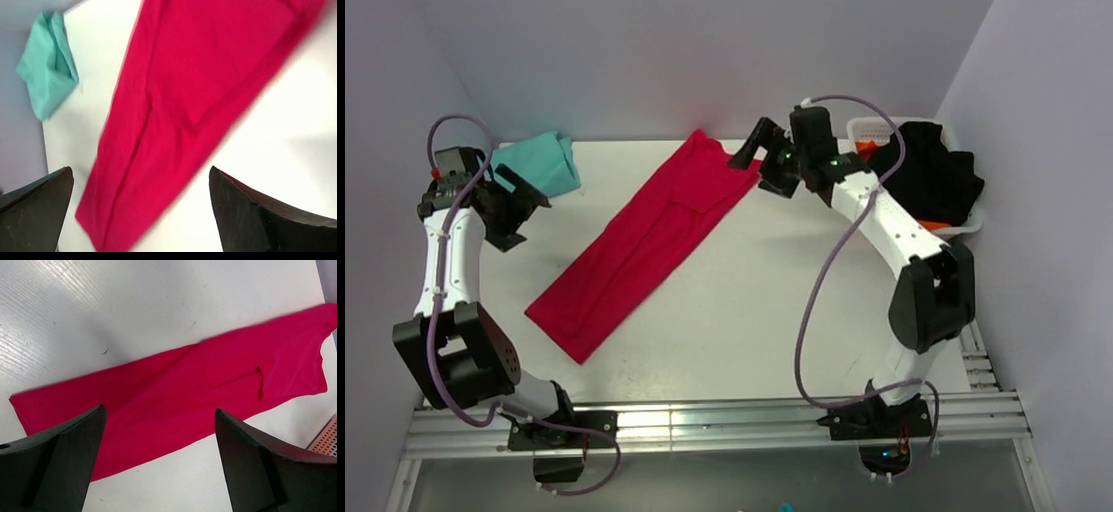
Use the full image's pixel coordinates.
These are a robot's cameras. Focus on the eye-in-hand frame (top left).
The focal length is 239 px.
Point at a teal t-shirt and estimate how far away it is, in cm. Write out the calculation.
Location: (46, 66)
Edge pixels: (34, 22), (56, 109)
Size in pixels = √((56 - 34)² + (109 - 22)²) = 90 px
Actual size ≈ 20.9 cm
Depth = focal length × actual size / size in pixels = 239 × 20.9 / 90 = 55.5 cm
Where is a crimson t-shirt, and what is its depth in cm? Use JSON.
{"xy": [185, 103], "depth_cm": 33.4}
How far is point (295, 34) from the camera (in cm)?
23.3
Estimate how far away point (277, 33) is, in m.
0.24
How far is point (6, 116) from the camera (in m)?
0.67
